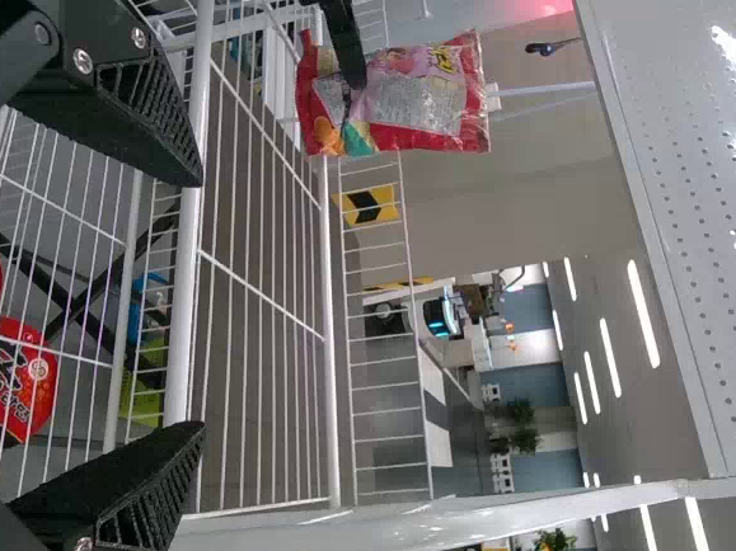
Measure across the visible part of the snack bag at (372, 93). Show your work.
Physical span: about 21.0 cm
Opposite edges: (296, 93), (484, 93)
Span in the image = 484 - 296 = 188 px
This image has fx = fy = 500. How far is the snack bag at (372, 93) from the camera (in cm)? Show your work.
Distance from the camera = focal length * physical span / span in the image = 500 * 21.0 / 188 = 55.9 cm
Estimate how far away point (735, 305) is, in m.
0.469
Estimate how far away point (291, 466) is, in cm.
42.7
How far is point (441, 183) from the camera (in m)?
1.756
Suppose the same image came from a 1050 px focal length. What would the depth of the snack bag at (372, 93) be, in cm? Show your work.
Distance from the camera = focal length * physical span / span in the image = 1050 * 21.0 / 188 = 117.3 cm
